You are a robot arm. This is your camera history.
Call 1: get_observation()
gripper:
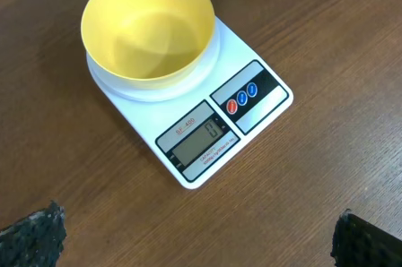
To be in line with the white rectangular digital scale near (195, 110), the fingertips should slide 0.8 cm to the left.
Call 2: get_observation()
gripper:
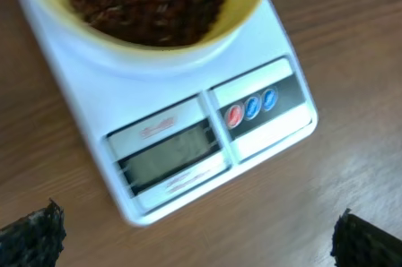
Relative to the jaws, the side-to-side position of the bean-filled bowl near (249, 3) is 2.4 cm to the right.
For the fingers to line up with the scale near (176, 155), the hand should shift 1.6 cm to the left.
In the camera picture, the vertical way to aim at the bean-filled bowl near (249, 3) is up.
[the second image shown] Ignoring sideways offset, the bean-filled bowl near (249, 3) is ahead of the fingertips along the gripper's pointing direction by 8.5 cm.
